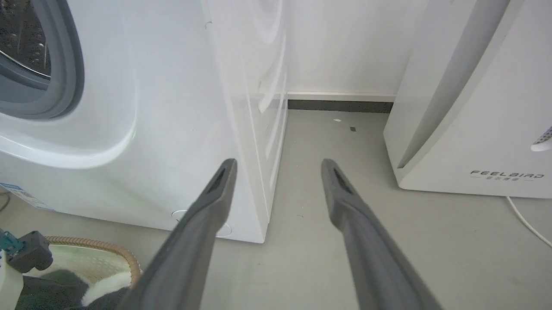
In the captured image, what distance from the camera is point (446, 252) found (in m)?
0.42

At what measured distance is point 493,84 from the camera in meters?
0.29

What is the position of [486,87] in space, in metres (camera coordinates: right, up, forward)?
(0.304, 0.096, 0.293)

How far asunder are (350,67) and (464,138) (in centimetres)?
39.0

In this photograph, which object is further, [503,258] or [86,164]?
[503,258]

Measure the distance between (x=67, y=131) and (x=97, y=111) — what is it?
0.09 metres

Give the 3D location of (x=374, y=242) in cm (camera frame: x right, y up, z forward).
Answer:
(3.1, -2.8, 6.7)

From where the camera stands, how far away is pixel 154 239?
0.47m

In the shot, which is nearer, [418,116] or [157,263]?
[157,263]

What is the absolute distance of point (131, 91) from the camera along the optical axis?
0.22 metres

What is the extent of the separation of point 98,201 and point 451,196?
78.2 cm

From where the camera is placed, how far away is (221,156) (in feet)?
0.81

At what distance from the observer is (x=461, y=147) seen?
38.1cm

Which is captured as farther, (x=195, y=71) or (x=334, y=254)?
(x=334, y=254)

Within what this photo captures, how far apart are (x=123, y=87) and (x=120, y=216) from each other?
1.150 ft

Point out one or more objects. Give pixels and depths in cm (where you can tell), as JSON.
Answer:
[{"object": "white cord", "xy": [531, 228]}, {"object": "white FEELBIRD appliance", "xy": [474, 128], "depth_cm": 34.6}]

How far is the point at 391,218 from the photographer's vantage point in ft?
1.59

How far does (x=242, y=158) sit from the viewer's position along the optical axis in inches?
9.65
